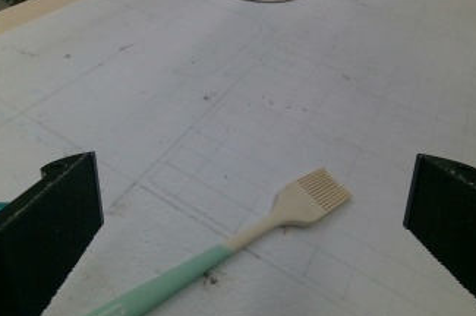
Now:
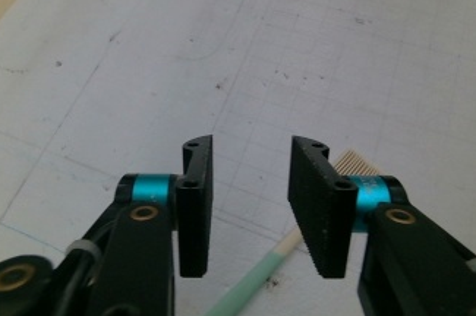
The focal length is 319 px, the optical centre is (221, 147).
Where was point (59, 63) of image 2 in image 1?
[68, 55]
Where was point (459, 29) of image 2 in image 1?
[436, 100]
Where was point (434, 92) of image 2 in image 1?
[411, 141]
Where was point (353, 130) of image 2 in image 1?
[328, 156]
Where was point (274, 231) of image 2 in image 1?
[226, 228]
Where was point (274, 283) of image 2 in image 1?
[213, 281]
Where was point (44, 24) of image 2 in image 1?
[69, 29]
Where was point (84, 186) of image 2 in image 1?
[44, 149]
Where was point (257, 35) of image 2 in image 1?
[251, 70]
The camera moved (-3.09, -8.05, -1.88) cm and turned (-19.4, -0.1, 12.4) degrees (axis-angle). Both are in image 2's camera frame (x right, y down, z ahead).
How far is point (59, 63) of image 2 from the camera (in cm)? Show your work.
In image 1: (68, 55)
Lens distortion: small
Without the rotation = (68, 55) rotated by (19.4, 0.1, -12.4) degrees = (13, -35)
Shift in y = -35 - 63 = -98 px
Pixels from centre = -35 - 147 = -182 px
Depth = (focal length · move down - pixels from centre · move ahead) / shift = (319 · (-8.05) - (-182) · (-1.88)) / (-98) = (-2567.95 - 342.16) / (-98) = -2910.11 / (-98) = 29.7 cm
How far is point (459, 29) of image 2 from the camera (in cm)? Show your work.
In image 1: (436, 100)
Lens distortion: small
Without the rotation = (436, 100) rotated by (19.4, 0.1, -12.4) degrees = (439, -76)
Shift in y = -76 - 29 = -105 px
Pixels from centre = -76 - 147 = -223 px
Depth = (focal length · move down - pixels from centre · move ahead) / shift = (319 · (-8.05) - (-223) · (-1.88)) / (-105) = (-2567.95 - 419.24) / (-105) = -2987.19 / (-105) = 28.4 cm
